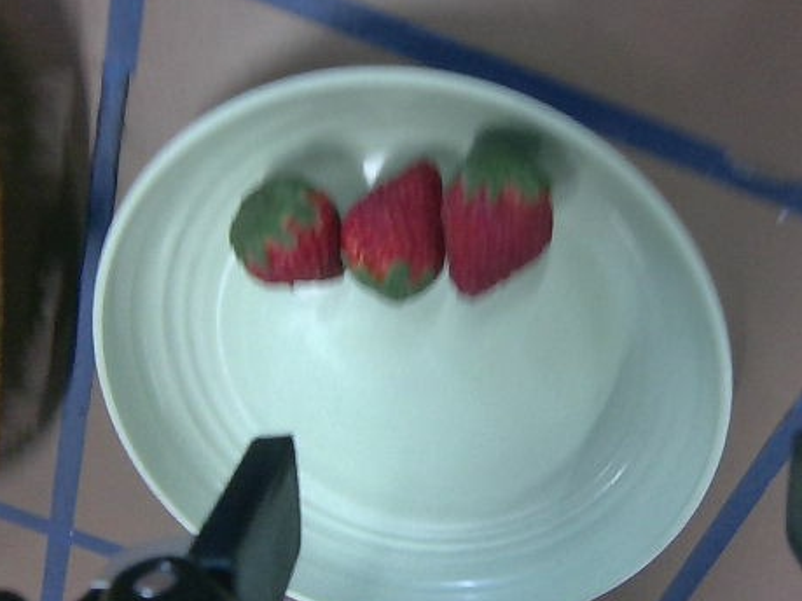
* **the pale mint plate at 512,444 / the strawberry at 392,241 distance:** 96 millimeters.
* **distance camera to the strawberry at 392,241:** 216 millimeters.
* **the strawberry at 392,241 width across:** 27 millimeters.
